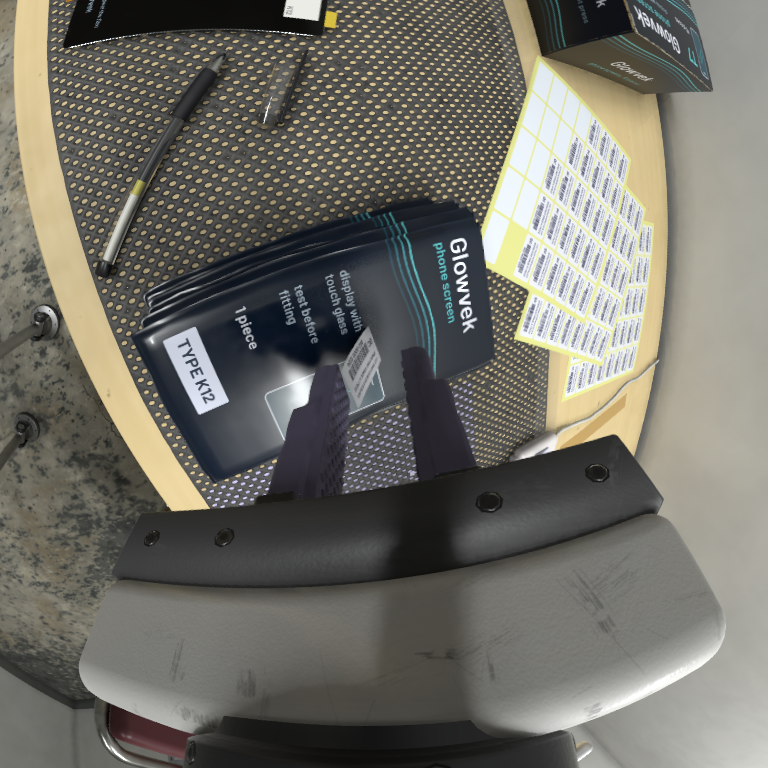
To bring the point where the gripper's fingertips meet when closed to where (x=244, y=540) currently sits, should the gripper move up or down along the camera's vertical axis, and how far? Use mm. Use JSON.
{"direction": "down", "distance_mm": 33}

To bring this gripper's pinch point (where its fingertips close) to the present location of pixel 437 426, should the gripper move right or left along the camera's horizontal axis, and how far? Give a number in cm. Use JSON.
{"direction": "right", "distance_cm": 1.9}

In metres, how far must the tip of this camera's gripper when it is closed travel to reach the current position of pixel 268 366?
0.05

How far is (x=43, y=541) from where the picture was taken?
80.5 cm

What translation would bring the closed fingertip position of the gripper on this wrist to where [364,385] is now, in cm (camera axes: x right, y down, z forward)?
(-0.5, 0.4, 1.0)

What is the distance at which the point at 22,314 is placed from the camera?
0.60 meters

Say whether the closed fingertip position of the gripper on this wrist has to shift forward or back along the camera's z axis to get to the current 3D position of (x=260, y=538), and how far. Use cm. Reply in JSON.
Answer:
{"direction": "back", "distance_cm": 9.2}

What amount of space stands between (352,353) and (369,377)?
1.8cm

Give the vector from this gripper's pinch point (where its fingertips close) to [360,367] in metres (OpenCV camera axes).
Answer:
(-0.006, -0.004, 0.008)

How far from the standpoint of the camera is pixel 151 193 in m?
0.14

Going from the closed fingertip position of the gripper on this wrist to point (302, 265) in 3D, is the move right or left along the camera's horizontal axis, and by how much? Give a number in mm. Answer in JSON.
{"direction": "left", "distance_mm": 32}

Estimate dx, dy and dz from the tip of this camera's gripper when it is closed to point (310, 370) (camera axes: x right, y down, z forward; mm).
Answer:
(-31, -3, 16)

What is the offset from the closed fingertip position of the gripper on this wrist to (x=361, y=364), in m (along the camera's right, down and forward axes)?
(-0.006, -0.006, 0.009)

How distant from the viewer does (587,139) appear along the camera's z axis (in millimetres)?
243

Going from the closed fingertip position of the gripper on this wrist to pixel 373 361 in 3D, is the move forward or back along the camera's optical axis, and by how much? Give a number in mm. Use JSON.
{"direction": "forward", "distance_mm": 21}

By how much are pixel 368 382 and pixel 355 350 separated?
0.057ft

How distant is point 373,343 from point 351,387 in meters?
0.04

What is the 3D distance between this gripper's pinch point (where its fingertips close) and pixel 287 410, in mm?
50

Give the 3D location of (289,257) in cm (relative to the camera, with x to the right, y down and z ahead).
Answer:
(-4.4, -5.8, 15.6)

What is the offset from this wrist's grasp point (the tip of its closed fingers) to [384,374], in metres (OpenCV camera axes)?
(0.004, -0.002, 0.034)
